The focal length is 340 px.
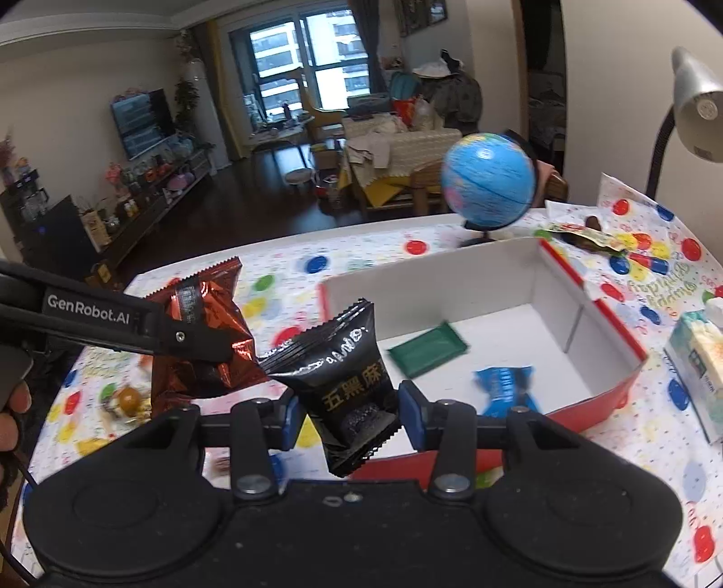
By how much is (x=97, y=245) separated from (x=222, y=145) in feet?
8.814

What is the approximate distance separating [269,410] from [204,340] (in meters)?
0.066

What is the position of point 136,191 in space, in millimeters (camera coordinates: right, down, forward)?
(-2143, -1153, 2655)

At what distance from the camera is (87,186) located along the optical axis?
214.5 centimetres

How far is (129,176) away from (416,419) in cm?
364.2

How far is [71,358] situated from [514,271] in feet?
2.968

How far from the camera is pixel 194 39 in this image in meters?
3.110

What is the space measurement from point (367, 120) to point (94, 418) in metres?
2.540

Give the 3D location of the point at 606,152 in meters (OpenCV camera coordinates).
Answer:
(0.761, -0.473, 0.727)

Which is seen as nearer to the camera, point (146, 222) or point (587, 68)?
point (587, 68)

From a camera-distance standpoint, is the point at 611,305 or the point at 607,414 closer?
the point at 607,414

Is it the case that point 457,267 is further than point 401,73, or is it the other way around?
point 401,73

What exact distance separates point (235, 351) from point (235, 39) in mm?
5222

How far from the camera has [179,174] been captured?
3.289 meters

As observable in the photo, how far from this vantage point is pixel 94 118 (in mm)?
2100

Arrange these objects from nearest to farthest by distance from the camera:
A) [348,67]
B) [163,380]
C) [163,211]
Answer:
[163,380] → [163,211] → [348,67]

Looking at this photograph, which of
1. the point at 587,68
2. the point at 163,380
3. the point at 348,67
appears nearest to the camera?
the point at 163,380

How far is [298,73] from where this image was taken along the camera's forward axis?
376.9cm

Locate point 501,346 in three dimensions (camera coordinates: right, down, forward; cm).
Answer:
(18.0, 4.6, 38.5)

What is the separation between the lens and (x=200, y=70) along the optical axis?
3363 mm

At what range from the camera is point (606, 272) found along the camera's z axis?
1.434 ft

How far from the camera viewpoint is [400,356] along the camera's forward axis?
38.9cm

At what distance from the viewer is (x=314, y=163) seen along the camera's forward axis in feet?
10.667
